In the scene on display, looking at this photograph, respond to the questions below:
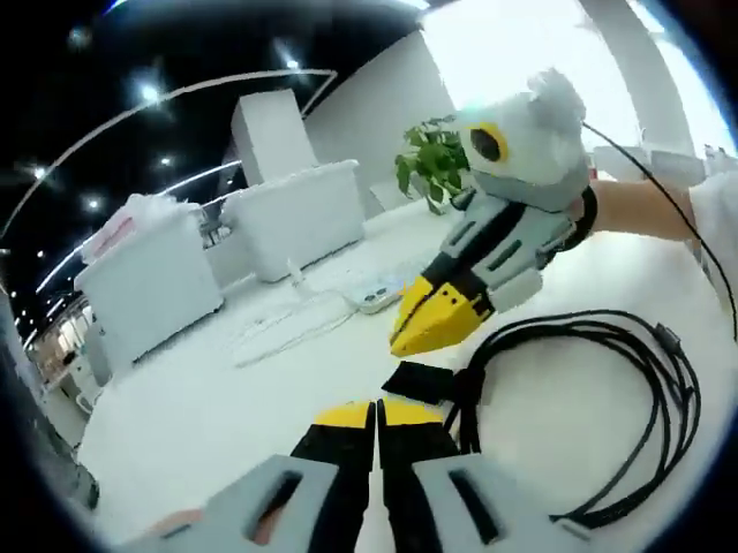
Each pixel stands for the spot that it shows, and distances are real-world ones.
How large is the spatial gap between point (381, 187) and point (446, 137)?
2.155 ft

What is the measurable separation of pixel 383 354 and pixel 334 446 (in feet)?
0.505

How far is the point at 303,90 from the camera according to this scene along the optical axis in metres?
2.754

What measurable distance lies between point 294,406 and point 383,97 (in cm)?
332.4

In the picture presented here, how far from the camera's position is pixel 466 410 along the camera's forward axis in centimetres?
13.0

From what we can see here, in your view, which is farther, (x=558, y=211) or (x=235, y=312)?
(x=235, y=312)

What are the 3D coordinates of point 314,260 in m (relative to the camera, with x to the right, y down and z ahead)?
(-0.176, -0.055, 0.661)

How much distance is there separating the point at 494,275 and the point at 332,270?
0.440m

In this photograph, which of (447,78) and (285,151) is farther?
(285,151)

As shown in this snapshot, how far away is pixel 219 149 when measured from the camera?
128.31 inches

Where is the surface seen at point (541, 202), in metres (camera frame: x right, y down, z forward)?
(0.093, -0.045, 0.110)

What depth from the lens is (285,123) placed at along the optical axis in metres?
2.382

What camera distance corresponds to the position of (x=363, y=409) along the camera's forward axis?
91mm

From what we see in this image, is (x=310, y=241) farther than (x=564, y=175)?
Yes

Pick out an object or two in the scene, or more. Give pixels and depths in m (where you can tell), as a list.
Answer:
- smooth worktop (219, 403): 0.196 m
- thin white cord (283, 333)
- cable (600, 403)
- strap (419, 381): 0.170 m

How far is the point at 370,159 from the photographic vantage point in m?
3.135

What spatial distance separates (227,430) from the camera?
15.9 centimetres

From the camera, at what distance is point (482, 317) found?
0.129 metres
